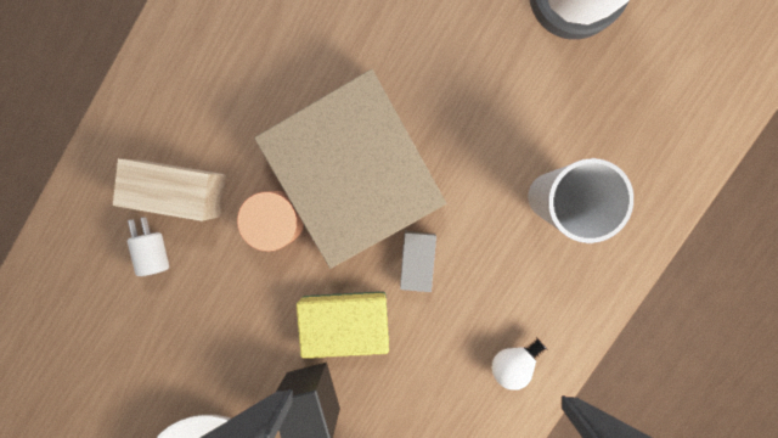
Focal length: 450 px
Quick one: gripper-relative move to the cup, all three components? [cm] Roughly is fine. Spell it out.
right by sixteen centimetres / up by six centimetres / forward by twenty-eight centimetres
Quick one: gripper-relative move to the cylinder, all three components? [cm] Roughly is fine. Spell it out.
left by thirteen centimetres / up by four centimetres / forward by twenty-six centimetres
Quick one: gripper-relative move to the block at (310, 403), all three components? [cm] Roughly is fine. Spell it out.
left by nine centimetres / down by twelve centimetres / forward by twenty-four centimetres
